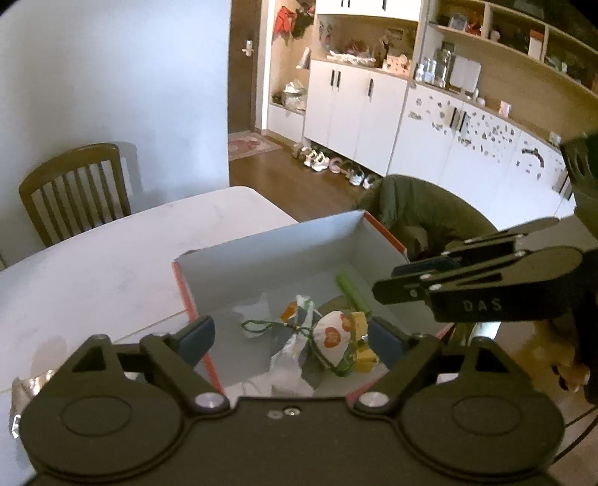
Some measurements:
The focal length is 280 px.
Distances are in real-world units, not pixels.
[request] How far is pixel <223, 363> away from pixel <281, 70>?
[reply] About 3.021 m
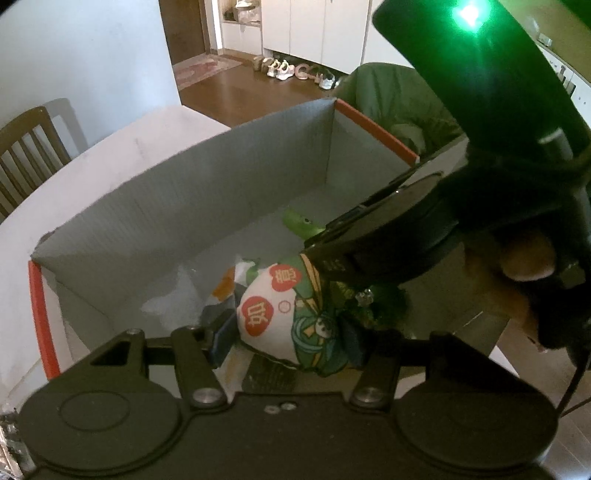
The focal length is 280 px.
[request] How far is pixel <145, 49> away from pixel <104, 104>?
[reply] About 0.270 m
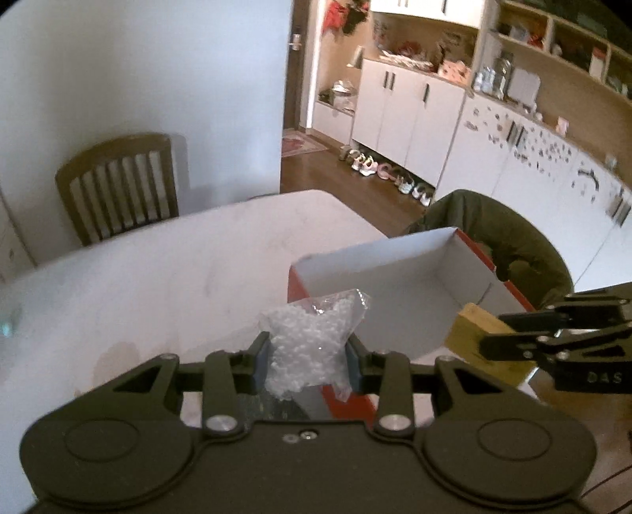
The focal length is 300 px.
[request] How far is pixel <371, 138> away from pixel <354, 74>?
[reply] About 0.695 m
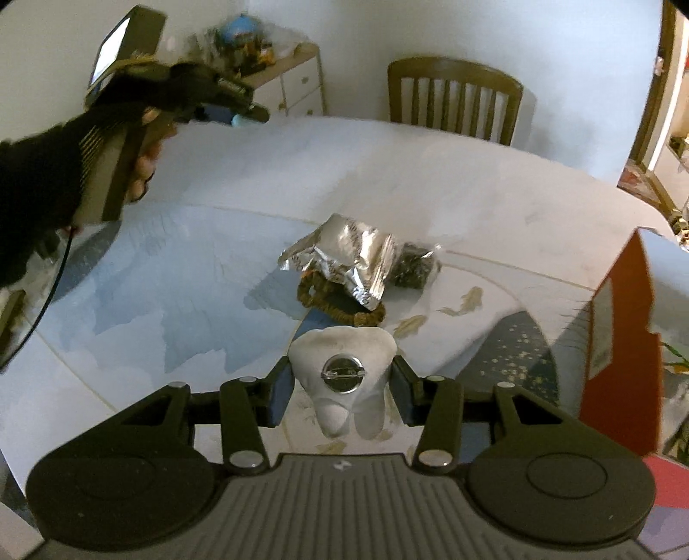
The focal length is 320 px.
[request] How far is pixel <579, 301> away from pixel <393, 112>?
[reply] About 0.931 m
